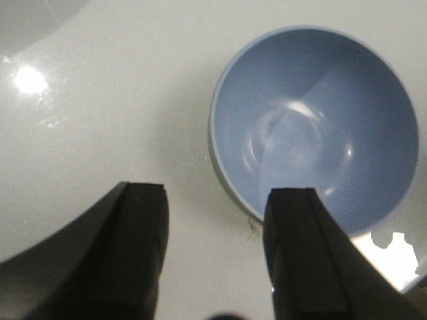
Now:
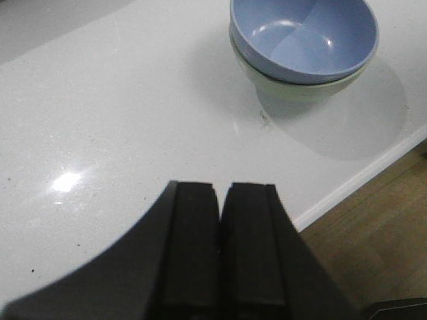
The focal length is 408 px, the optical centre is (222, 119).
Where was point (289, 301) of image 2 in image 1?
on the gripper
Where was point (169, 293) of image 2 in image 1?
on the gripper
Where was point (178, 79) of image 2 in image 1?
[136, 165]
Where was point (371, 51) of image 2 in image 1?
[409, 188]
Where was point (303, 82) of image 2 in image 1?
hidden
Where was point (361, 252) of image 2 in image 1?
hidden
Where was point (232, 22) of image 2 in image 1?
[213, 156]
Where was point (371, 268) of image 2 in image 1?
hidden
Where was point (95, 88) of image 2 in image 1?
[19, 181]
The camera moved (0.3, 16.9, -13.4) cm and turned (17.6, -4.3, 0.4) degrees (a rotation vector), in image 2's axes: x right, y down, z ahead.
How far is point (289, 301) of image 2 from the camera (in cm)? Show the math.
Match in image 1: it moves with the camera, so can't triangulate
Estimated depth ≈ 7.1 cm
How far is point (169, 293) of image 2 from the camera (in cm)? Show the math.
Match in image 1: it moves with the camera, so can't triangulate
Estimated depth ≈ 7.3 cm
